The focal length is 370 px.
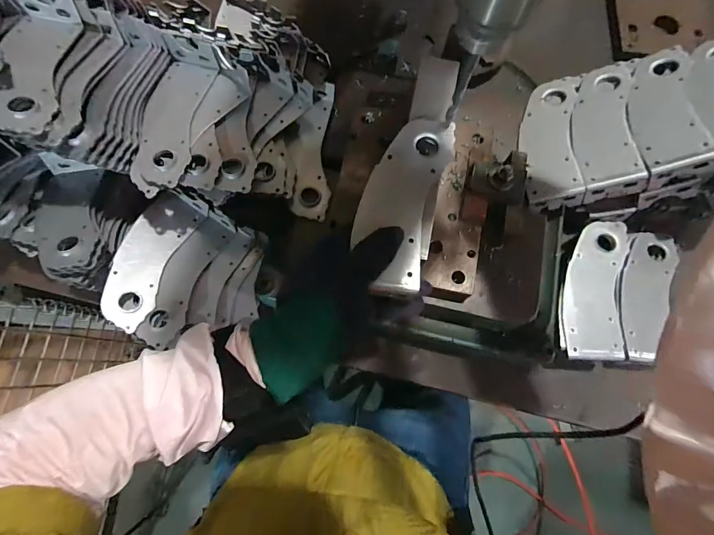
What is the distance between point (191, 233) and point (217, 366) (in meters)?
0.274

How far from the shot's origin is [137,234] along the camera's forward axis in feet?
1.464

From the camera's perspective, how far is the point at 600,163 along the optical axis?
0.447m

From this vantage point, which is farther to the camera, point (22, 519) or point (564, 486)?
point (564, 486)

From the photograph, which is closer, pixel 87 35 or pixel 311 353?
pixel 311 353

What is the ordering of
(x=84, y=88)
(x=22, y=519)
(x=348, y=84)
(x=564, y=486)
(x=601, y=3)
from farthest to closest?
(x=564, y=486) → (x=601, y=3) → (x=348, y=84) → (x=84, y=88) → (x=22, y=519)

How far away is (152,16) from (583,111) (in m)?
0.585

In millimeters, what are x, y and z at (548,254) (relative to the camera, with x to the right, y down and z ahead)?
(239, -17, 478)

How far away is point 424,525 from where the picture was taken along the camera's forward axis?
0.297m

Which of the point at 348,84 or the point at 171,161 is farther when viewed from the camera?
the point at 348,84

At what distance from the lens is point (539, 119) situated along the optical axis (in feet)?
1.602

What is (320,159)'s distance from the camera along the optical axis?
1.558ft

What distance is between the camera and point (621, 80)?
1.553 ft

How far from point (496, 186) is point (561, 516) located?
110.3 cm

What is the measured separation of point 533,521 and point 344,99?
1.248 meters

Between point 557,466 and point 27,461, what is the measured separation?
1.263 m

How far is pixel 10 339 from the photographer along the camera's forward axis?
0.650m

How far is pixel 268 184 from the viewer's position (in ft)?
1.447

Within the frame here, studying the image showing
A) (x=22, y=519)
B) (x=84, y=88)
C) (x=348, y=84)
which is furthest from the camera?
(x=348, y=84)

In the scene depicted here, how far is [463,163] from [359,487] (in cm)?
38.0

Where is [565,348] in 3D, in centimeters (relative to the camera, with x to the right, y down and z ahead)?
(24.3, 9.3, 45.3)

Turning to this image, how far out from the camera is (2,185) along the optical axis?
0.457 meters

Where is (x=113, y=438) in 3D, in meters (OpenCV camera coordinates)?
(-0.162, 0.113, 0.247)
